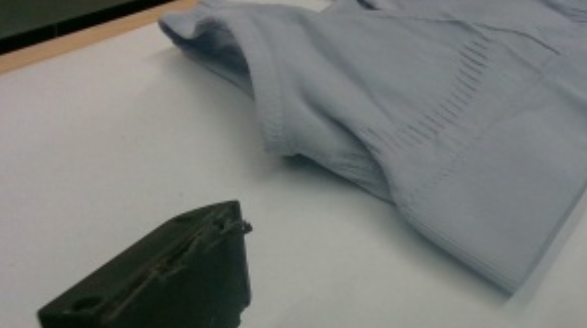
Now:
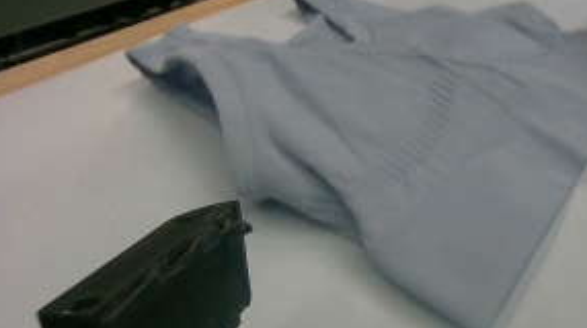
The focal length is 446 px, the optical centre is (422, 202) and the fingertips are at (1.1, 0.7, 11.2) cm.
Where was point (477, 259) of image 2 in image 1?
[509, 217]
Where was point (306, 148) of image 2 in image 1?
[336, 104]
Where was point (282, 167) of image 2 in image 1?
[311, 121]
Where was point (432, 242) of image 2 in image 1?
[462, 199]
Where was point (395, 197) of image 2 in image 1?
[425, 154]
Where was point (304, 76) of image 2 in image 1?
[335, 36]
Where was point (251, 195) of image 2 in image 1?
[279, 150]
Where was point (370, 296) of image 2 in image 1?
[398, 250]
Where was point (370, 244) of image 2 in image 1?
[399, 198]
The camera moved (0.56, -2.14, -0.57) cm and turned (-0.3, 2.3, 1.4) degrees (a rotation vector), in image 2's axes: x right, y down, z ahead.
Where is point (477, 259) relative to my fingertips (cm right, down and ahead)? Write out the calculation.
Match in image 1: (509, 217)
Lens distortion: small
Without the rotation = (509, 217) rotated by (0.3, -2.3, -1.4) degrees = (491, 213)
Parallax in y = 213 − 259 = -46 px
Pixels from centre = 213 − 202 = 11 px
Depth = (focal length × move down − pixels from centre × move ahead) ÷ parallax = (446 × (-2.14) − 11 × (-0.57)) ÷ (-46) = (-954.44 − (-6.27)) ÷ (-46) = -948.17 ÷ (-46) = 20.6 cm
Right of the camera = (x − centre x) × depth ÷ focal length = (477 − 422) × 20.6 ÷ 446 = 2.5 cm
Down from the camera = (y − centre y) × depth ÷ focal length = (259 − 202) × 20.6 ÷ 446 = 2.6 cm
From the fingertips = (right, down, depth) − fingertips = (2.5, 2.6, 20.6) − (1.1, 0.7, 11.2) = (1.4, 1.9, 9.4) cm
If I closed now, would that point be between the fingertips? no
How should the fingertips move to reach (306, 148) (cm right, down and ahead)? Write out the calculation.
Match in image 1: (336, 104)
Lens distortion: small
Without the rotation = (336, 104) rotated by (0.3, -2.3, -1.4) degrees = (315, 103)
Parallax in y = 103 − 148 = -45 px
Pixels from centre = 103 − 202 = -99 px
Depth = (focal length × move down − pixels from centre × move ahead) ÷ parallax = (446 × (-2.14) − (-99) × (-0.57)) ÷ (-45) = (-954.44 − 56.43) ÷ (-45) = -1010.87 ÷ (-45) = 22.5 cm
Right of the camera = (x − centre x) × depth ÷ focal length = (306 − 422) × 22.5 ÷ 446 = -5.9 cm
Down from the camera = (y − centre y) × depth ÷ focal length = (148 − 202) × 22.5 ÷ 446 = -2.7 cm
From the fingertips = (right, down, depth) − fingertips = (-5.9, -2.7, 22.5) − (1.1, 0.7, 11.2) = (-7.0, -3.4, 11.3) cm
If I closed now, would that point be between the fingertips? no
